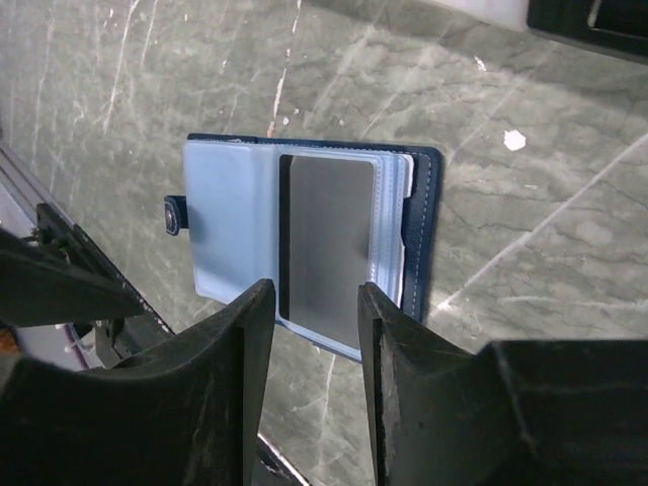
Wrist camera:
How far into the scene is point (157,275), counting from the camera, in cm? ~32.0 cm.
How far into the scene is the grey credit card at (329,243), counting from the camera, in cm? ~18.4 cm.
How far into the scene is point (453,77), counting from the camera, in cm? ~14.6 cm.
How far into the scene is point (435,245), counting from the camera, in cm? ~16.1 cm.
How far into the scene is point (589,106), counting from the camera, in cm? ~12.1 cm.
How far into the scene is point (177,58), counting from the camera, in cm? ~25.2 cm.
